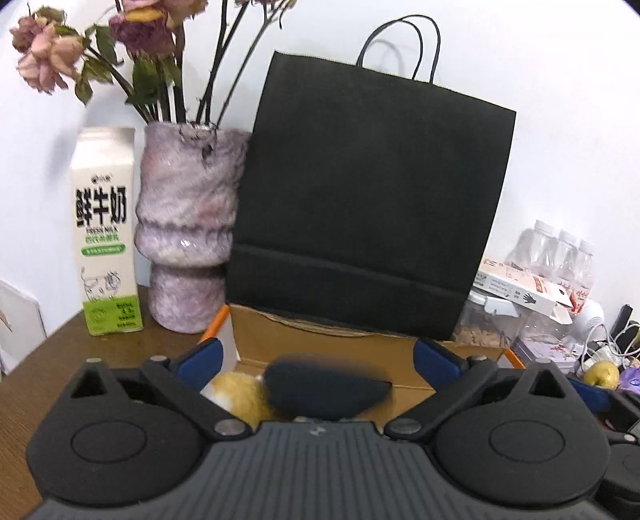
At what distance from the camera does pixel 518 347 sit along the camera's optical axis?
0.34 m

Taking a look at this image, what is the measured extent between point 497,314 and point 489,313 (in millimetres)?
14

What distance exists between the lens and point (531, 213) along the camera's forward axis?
369 mm

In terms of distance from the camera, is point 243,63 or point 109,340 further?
point 243,63

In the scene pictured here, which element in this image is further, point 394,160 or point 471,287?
point 471,287

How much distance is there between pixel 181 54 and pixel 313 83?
0.13 metres

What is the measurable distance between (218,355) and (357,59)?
37.0cm

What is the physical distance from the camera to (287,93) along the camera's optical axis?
24.5 centimetres

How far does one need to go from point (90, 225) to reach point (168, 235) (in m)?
0.09

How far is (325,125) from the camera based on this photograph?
0.830 ft

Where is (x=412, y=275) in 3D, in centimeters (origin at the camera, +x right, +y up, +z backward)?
(9.4, -0.9, -29.0)

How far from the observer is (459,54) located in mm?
299

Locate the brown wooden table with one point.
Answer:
(48, 360)

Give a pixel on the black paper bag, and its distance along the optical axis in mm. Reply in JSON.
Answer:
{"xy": [368, 192], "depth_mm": 269}

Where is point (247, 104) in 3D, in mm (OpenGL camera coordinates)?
(-93, 213, -345)

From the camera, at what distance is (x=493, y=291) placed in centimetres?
30.1

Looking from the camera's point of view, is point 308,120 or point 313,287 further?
point 313,287

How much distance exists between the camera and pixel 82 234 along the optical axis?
235mm

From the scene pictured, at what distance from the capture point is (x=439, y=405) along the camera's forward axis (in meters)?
0.07
